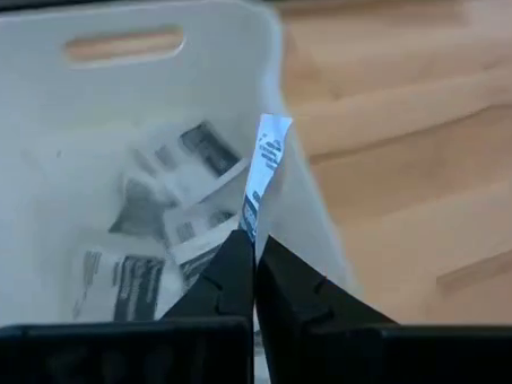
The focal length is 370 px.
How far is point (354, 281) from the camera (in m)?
0.203
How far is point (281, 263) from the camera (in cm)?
8.4
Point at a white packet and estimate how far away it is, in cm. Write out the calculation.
Location: (190, 158)
Opposite edges: (162, 129), (217, 187)
Size in the image = sqrt((217 - 162)^2 + (187 - 129)^2) = 80 px
Physical size ≈ 4.9 cm
Distance = focal length * physical size / size in the image = 370 * 4.9 / 80 = 22.7 cm
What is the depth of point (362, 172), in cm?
23.7
